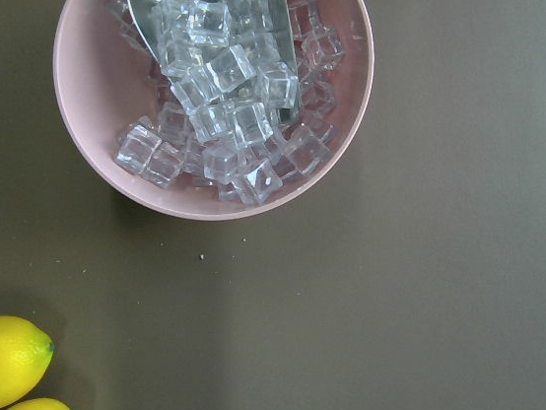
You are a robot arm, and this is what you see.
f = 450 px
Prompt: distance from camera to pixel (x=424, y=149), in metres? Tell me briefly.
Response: Pixel (x=424, y=149) is at a depth of 0.373 metres.

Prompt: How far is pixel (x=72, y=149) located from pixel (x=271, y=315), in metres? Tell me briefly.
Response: The vector from pixel (x=72, y=149) to pixel (x=271, y=315) has a length of 0.218 metres.

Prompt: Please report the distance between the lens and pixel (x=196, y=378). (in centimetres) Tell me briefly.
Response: From the lens, pixel (x=196, y=378) is about 37.9 centimetres away.

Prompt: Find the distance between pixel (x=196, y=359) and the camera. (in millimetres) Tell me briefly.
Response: The depth of pixel (x=196, y=359) is 379 millimetres.

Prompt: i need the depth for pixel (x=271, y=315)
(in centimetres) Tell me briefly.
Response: Pixel (x=271, y=315) lies at roughly 37.7 centimetres from the camera.

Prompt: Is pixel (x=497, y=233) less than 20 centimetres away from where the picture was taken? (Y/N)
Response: N

